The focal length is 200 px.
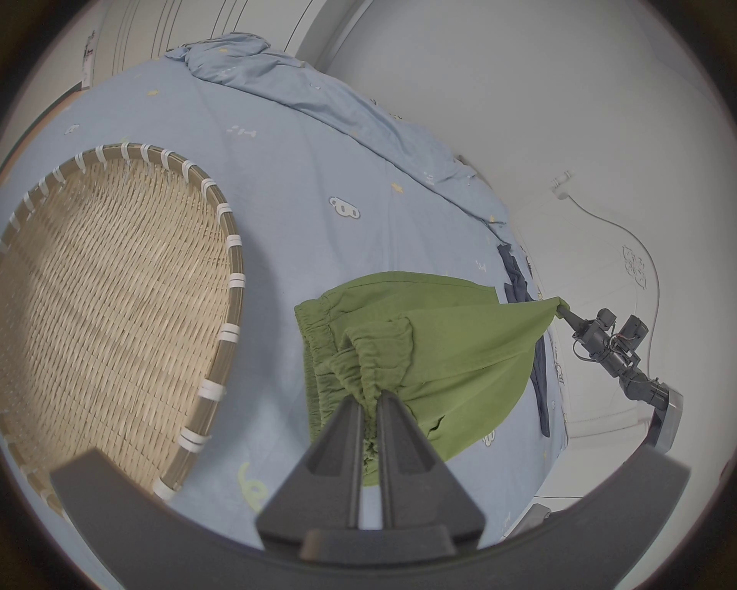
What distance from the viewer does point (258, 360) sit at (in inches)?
5.98

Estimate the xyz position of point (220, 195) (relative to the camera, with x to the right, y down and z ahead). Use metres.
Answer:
(-0.103, -0.070, 0.110)

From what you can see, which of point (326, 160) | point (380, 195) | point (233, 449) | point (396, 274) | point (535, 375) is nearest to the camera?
point (233, 449)

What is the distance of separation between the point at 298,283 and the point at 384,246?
0.155m

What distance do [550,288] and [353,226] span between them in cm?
118.1

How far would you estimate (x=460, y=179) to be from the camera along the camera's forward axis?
0.588m

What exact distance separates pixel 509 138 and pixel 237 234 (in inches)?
74.41

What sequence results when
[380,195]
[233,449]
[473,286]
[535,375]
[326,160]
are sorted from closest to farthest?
[233,449] < [326,160] < [380,195] < [473,286] < [535,375]

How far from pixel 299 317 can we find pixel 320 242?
10.7cm

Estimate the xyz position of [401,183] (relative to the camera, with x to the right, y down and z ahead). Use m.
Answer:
(0.079, -0.266, 0.433)

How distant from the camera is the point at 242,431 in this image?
0.122m

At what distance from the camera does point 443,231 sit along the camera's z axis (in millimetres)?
448

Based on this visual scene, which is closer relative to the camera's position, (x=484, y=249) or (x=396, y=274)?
(x=396, y=274)

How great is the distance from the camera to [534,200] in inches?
38.99

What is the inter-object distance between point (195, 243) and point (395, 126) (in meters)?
0.572

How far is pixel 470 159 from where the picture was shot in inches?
51.17

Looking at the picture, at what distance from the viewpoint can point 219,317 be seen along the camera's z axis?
0.126 metres

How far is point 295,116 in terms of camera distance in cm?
32.5

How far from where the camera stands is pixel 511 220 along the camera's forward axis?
1.127 metres

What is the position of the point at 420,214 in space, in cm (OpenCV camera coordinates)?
(11.6, -17.9, 41.4)

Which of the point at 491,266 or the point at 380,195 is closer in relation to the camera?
the point at 380,195

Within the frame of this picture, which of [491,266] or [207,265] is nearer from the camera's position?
[207,265]

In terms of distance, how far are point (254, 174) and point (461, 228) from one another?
525 millimetres
